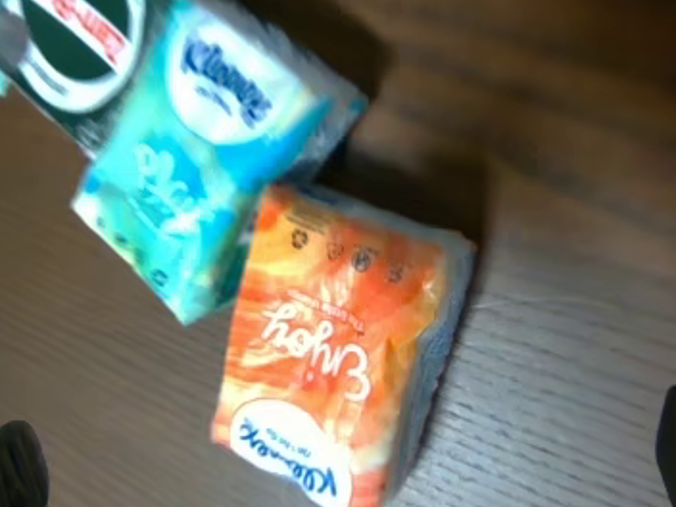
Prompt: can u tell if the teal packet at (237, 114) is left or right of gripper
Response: Left

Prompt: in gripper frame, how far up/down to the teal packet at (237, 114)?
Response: Up: 3.5 centimeters

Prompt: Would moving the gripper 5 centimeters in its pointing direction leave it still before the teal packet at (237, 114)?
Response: Yes

